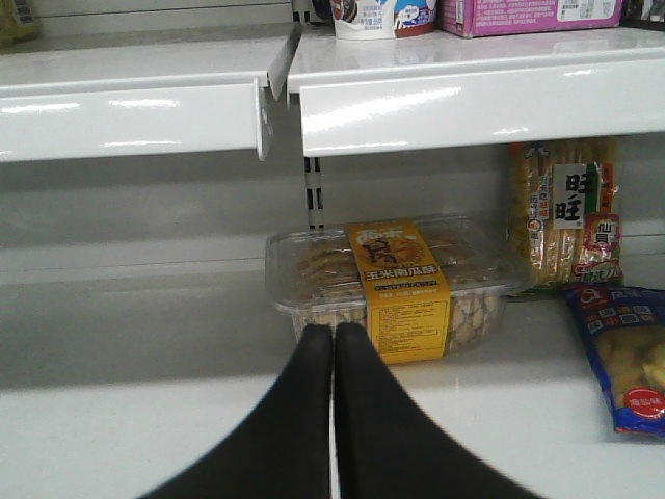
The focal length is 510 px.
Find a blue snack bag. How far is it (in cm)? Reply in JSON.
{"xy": [619, 319], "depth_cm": 47.5}
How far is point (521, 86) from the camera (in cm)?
20.6
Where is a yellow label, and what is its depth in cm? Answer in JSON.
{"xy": [407, 291], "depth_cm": 43.6}
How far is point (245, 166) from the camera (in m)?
0.61
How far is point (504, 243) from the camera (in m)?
0.51
